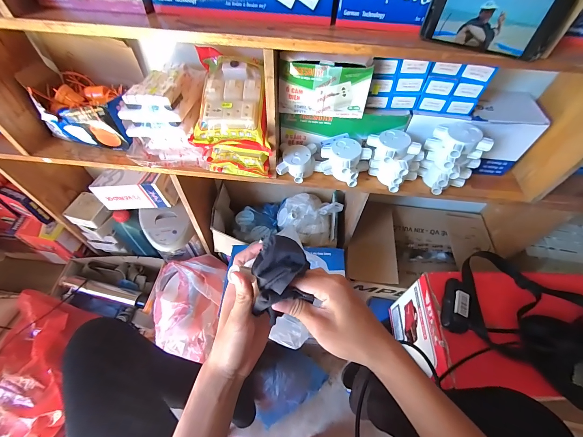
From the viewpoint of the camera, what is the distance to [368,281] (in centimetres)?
78.8

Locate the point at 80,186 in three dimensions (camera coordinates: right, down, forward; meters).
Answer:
(-0.747, -0.112, 0.939)

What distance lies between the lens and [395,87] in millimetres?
525

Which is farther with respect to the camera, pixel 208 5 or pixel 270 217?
pixel 270 217

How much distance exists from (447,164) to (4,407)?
1329 millimetres

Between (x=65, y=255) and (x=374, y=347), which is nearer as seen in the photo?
(x=374, y=347)

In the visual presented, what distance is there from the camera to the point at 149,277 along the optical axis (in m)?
1.079

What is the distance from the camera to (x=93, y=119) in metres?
0.599

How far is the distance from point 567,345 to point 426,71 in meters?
0.553

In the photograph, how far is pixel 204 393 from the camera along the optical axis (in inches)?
11.89

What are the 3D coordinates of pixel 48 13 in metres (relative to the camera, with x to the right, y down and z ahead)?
(-0.419, -0.353, 0.459)

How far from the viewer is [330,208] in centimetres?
86.2

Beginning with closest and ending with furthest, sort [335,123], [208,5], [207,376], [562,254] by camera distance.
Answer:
[207,376]
[208,5]
[335,123]
[562,254]

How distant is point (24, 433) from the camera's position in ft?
2.405

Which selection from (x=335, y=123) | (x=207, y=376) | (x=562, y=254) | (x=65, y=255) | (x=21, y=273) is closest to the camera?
(x=207, y=376)

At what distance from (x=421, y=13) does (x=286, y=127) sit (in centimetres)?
31.4

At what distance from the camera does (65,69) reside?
26.65 inches

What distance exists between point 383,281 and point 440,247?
0.300m

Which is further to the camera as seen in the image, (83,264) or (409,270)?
(83,264)

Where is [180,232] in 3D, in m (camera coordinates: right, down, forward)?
(-0.351, 0.045, 0.841)

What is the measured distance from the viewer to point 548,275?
0.615 m

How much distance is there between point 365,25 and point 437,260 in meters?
0.743

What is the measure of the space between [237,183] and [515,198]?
82.8 cm
